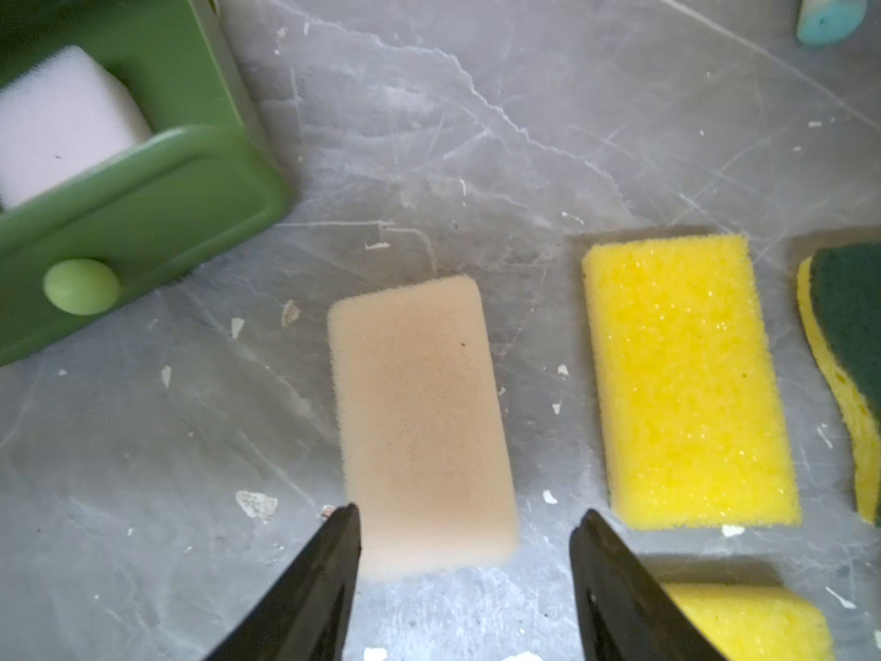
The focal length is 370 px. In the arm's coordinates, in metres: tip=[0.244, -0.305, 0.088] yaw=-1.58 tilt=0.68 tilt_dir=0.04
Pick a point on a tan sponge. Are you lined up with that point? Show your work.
Tan sponge: at (420, 424)
Spot straight below the gripper: (463, 482)
Error right in the picture ≈ -0.019 m
Error up in the picture ≈ 0.022 m
Picture right, in the arm's axes = (cos(yaw), sin(yaw)) = (cos(-1.58), sin(-1.58)) = (-0.009, -1.000)
Picture up, in the arm's axes = (-sin(yaw), cos(yaw)) = (1.000, -0.009)
Move = error right × picture right + error up × picture up = -0.019 × (-0.009, -1.000) + 0.022 × (1.000, -0.009) = (0.022, 0.019) m
Target = tip + move = (0.244, -0.305) + (0.022, 0.019) = (0.266, -0.286) m
Length of the move = √(0.022² + 0.019²) = 0.029 m
Lined up (within 0.02 m)? 0.029 ≥ 0.02, so no
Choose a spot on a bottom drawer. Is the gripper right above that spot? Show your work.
Bottom drawer: at (115, 228)
Spot straight below the gripper: (463, 482)
Error right in the picture ≈ -0.151 m
Error up in the picture ≈ 0.101 m
Picture right, in the arm's axes = (cos(yaw), sin(yaw)) = (cos(-1.58), sin(-1.58)) = (-0.009, -1.000)
Picture up, in the arm's axes = (-sin(yaw), cos(yaw)) = (1.000, -0.009)
Move = error right × picture right + error up × picture up = -0.151 × (-0.009, -1.000) + 0.101 × (1.000, -0.009) = (0.102, 0.150) m
Target = tip + move = (0.244, -0.305) + (0.102, 0.150) = (0.346, -0.155) m
Length of the move = √(0.102² + 0.150²) = 0.181 m
Lined up (within 0.02 m)? 0.181 ≥ 0.02, so no
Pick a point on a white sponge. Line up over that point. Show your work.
White sponge: at (52, 123)
Spot straight below the gripper: (463, 482)
Error right in the picture ≈ -0.208 m
Error up in the picture ≈ 0.161 m
Picture right, in the arm's axes = (cos(yaw), sin(yaw)) = (cos(-1.58), sin(-1.58)) = (-0.009, -1.000)
Picture up, in the arm's axes = (-sin(yaw), cos(yaw)) = (1.000, -0.009)
Move = error right × picture right + error up × picture up = -0.208 × (-0.009, -1.000) + 0.161 × (1.000, -0.009) = (0.163, 0.207) m
Target = tip + move = (0.244, -0.305) + (0.163, 0.207) = (0.407, -0.098) m
Length of the move = √(0.163² + 0.207²) = 0.263 m
Already lined up (within 0.02 m)? 0.263 ≥ 0.02, so no
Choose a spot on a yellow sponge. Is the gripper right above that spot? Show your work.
Yellow sponge: at (688, 377)
Spot straight below the gripper: (463, 482)
Error right in the picture ≈ 0.097 m
Error up in the picture ≈ 0.040 m
Picture right, in the arm's axes = (cos(yaw), sin(yaw)) = (cos(-1.58), sin(-1.58)) = (-0.009, -1.000)
Picture up, in the arm's axes = (-sin(yaw), cos(yaw)) = (1.000, -0.009)
Move = error right × picture right + error up × picture up = 0.097 × (-0.009, -1.000) + 0.040 × (1.000, -0.009) = (0.039, -0.097) m
Target = tip + move = (0.244, -0.305) + (0.039, -0.097) = (0.283, -0.402) m
Length of the move = √(0.039² + (-0.097)²) = 0.105 m
Lined up (within 0.02 m)? 0.105 ≥ 0.02, so no
